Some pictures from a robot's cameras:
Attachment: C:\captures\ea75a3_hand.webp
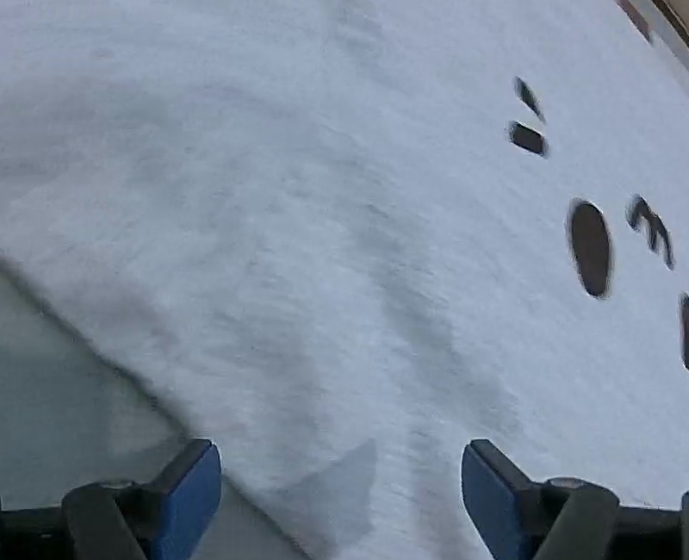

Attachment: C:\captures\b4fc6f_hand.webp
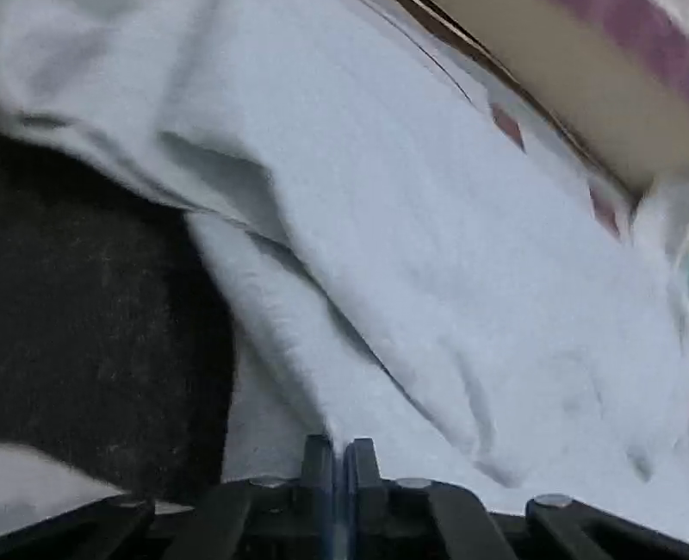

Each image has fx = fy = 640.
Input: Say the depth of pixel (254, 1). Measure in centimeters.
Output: Approx. 23.0 centimetres
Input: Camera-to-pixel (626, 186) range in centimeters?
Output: Approx. 65.7 centimetres
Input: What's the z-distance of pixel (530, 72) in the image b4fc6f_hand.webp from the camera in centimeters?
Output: Approx. 51.5 centimetres
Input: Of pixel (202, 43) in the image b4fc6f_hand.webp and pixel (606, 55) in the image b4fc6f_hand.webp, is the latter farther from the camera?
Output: Yes
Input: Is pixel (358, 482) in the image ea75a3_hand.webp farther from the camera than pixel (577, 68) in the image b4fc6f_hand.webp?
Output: No
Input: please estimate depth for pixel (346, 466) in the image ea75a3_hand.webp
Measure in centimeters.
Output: Approx. 17.9 centimetres
